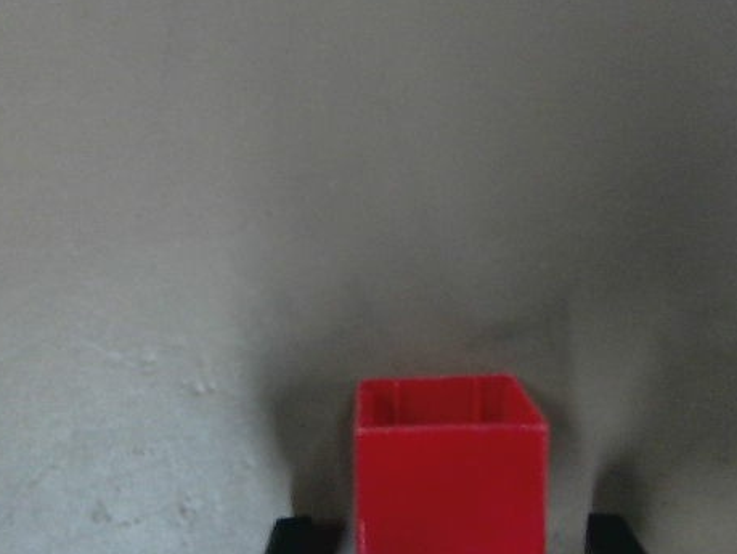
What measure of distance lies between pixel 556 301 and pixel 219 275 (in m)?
0.067

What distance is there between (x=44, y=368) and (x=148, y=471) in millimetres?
29

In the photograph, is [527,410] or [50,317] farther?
[50,317]

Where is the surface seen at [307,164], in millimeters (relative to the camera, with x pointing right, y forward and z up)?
(-12, 146, 22)

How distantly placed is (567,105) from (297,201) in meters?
0.056

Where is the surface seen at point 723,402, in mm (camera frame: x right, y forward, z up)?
(73, 151, -26)

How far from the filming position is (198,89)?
14.4cm

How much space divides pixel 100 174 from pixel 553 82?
89 mm

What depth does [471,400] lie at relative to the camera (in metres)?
0.150

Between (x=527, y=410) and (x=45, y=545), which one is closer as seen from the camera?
(x=527, y=410)

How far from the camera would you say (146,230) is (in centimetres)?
14.8

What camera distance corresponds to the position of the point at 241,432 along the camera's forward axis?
153mm

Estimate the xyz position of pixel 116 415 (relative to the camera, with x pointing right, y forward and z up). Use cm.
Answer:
(-5.1, 15.3, -2.8)

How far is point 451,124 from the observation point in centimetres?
14.4

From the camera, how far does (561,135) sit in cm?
14.4

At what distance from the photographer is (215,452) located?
0.505ft

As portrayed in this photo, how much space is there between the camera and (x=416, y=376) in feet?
0.495

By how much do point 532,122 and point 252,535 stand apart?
0.333 feet

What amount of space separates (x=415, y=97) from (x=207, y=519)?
0.096m

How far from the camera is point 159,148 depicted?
0.146 metres
